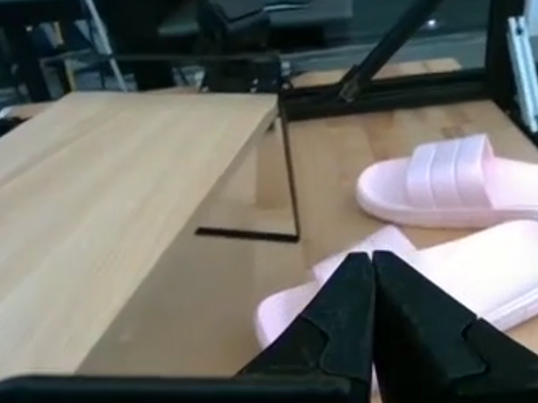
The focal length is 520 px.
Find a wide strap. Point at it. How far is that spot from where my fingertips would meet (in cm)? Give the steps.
Where the fingertips would meet: at (371, 279), depth ≈ 11.0 cm
Wide strap: at (445, 174), depth ≈ 48.2 cm
Forward = object depth − fingertip depth = 48.2 − 11.0 = 37.2 cm
Right of the fingertips ≈ 10.3 cm
Down from the fingertips ≈ -3.2 cm
Total distance = √(forward² + right² + down²) = √(37.2² + 10.3² + (-3.2)²) = 38.7 cm
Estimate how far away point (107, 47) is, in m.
0.978
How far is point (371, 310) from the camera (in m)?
0.078
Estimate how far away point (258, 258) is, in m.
0.485
